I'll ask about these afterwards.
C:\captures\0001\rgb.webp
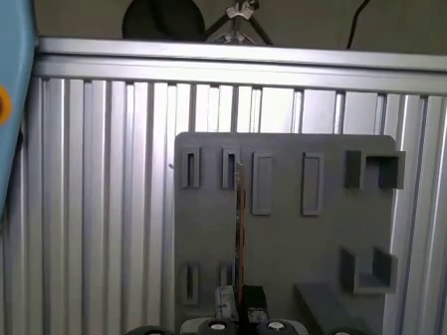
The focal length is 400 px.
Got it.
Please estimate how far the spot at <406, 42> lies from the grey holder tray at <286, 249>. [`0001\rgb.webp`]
Approximately 101.9 centimetres.
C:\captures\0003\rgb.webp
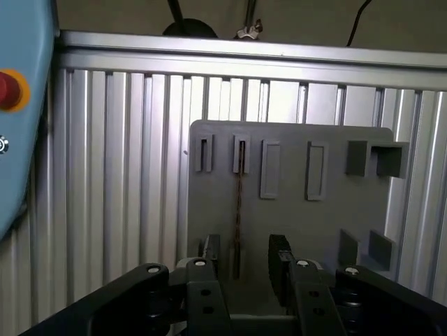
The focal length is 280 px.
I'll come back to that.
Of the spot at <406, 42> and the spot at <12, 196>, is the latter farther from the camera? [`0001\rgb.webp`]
No.
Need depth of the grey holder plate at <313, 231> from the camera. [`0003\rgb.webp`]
Approximately 28.8 centimetres.
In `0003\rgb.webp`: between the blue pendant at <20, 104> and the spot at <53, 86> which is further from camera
The spot at <53, 86>.
